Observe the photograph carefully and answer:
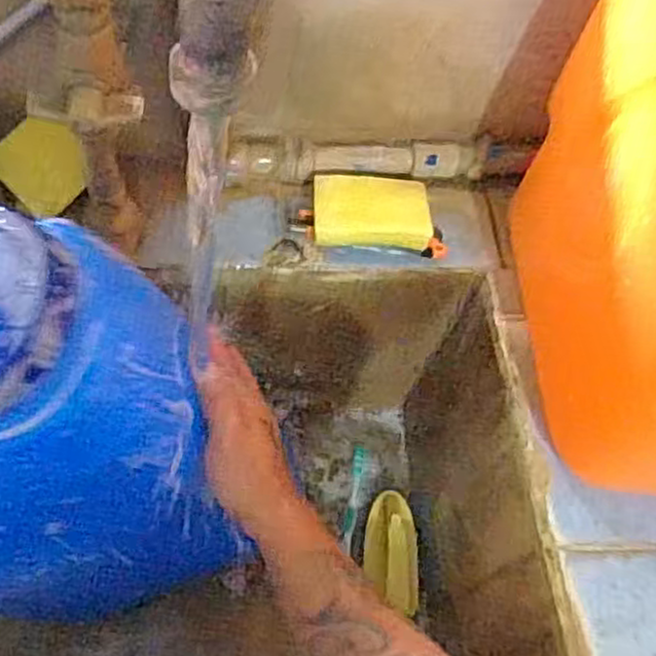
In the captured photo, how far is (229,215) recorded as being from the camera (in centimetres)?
68.6

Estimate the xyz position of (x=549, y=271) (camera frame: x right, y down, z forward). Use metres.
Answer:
(0.171, -0.045, 0.623)

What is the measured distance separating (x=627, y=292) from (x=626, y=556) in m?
0.217

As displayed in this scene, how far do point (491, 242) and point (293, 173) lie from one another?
19.9 centimetres

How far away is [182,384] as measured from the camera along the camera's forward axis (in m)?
0.464

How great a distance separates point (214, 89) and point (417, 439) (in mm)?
679

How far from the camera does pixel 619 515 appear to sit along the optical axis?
59.1 cm

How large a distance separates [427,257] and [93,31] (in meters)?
0.357

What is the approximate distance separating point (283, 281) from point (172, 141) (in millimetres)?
162

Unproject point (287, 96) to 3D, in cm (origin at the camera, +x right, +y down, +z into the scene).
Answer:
(-4.2, -21.1, 67.6)

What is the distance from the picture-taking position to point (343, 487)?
2.875ft

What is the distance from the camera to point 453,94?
70.6cm

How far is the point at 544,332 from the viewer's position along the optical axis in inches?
24.62

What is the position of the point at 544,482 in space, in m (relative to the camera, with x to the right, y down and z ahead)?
(0.163, 0.121, 0.602)

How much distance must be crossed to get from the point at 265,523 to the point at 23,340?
20.3cm

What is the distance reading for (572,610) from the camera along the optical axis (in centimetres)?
55.6

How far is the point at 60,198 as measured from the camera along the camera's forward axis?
2.060 ft

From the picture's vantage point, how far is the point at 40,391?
361mm
